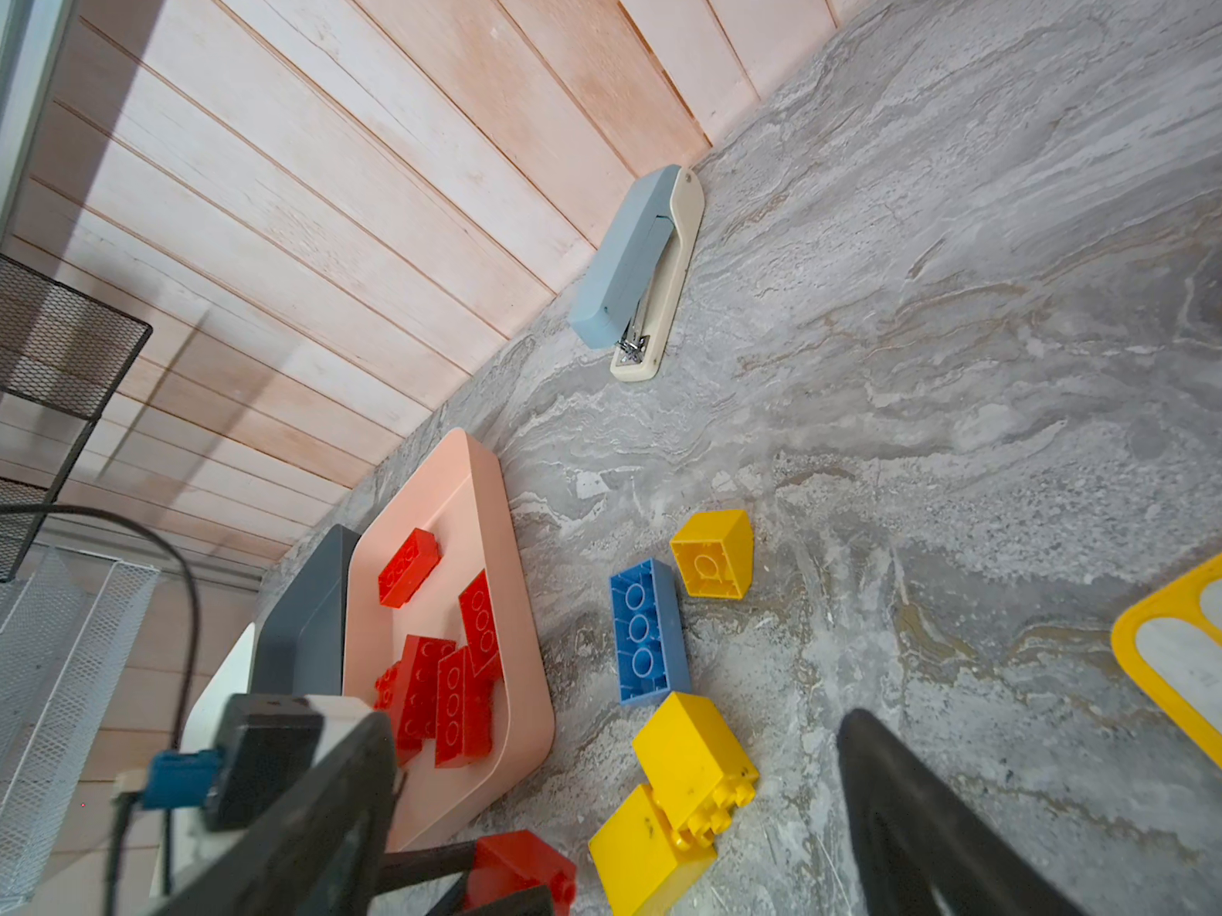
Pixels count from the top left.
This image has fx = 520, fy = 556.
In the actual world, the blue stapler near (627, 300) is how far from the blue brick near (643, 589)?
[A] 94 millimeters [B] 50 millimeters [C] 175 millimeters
C
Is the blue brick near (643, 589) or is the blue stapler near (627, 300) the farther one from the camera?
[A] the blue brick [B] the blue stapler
B
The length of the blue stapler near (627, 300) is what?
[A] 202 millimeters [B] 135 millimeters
B
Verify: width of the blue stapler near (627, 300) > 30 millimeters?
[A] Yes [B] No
A
